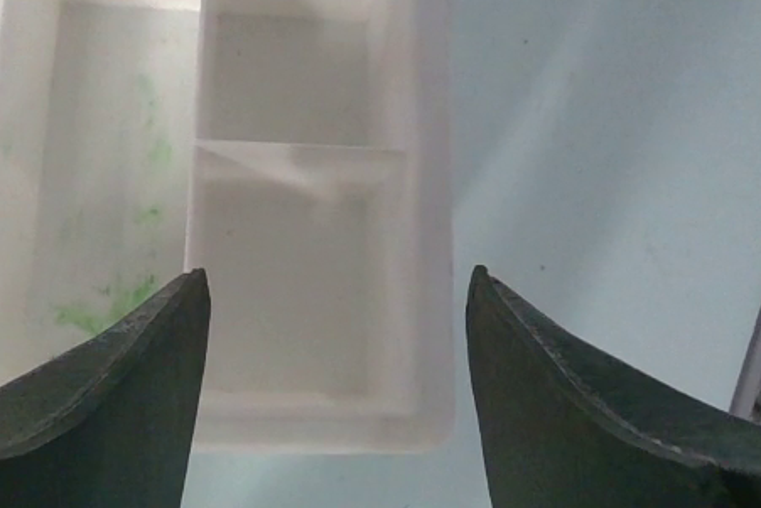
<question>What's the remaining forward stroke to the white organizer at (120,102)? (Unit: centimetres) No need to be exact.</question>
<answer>9 cm</answer>
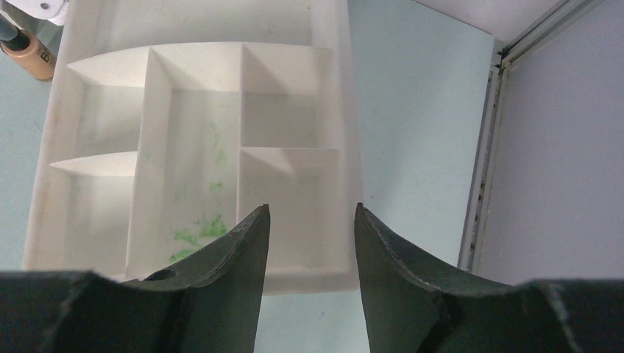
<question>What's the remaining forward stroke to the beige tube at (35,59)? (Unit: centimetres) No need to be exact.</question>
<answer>26 cm</answer>
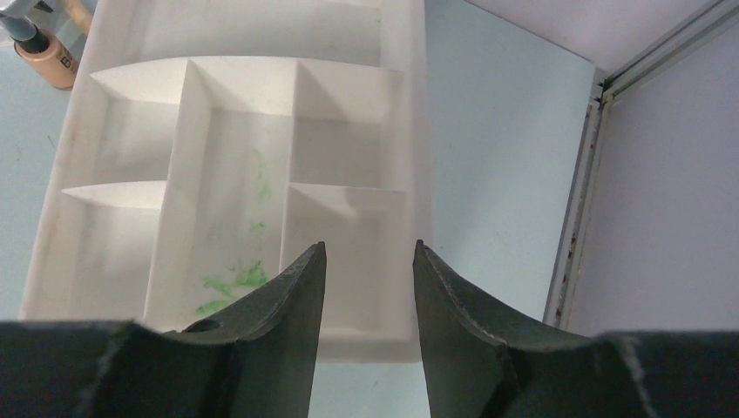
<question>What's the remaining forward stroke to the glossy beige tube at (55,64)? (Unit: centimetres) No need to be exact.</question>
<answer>27 cm</answer>
